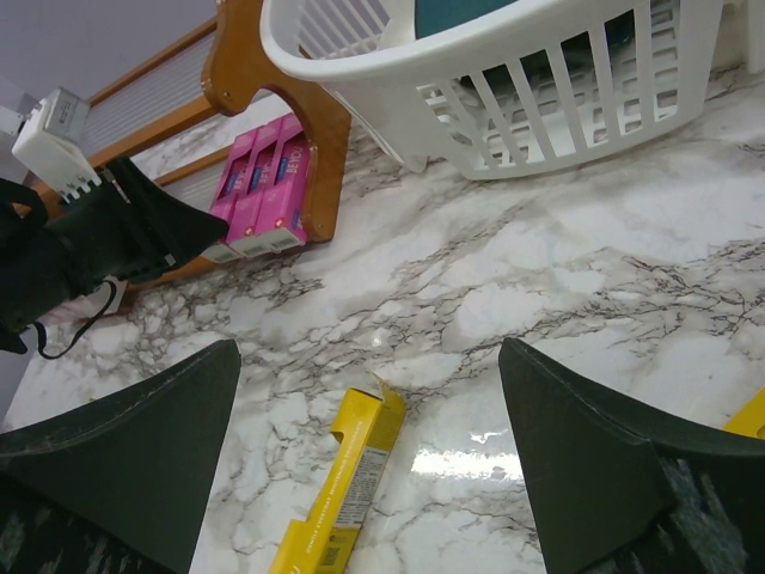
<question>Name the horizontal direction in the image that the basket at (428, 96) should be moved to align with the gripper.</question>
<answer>left</answer>
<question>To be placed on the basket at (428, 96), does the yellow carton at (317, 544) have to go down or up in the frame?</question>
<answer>up</answer>
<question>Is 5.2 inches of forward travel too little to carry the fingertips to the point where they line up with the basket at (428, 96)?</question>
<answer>yes</answer>
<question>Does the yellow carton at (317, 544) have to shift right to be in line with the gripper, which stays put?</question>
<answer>yes</answer>
